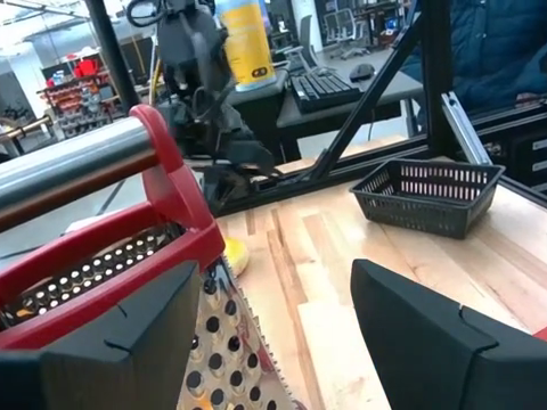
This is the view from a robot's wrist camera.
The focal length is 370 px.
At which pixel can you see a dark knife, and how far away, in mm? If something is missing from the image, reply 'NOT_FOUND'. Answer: NOT_FOUND
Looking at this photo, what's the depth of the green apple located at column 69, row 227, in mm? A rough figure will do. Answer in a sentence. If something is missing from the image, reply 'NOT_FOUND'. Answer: NOT_FOUND
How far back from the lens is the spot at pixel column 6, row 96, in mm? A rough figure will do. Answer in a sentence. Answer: I'd estimate 3931 mm.
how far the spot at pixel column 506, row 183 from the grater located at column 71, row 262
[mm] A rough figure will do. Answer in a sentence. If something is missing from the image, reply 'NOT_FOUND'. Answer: My estimate is 554 mm.
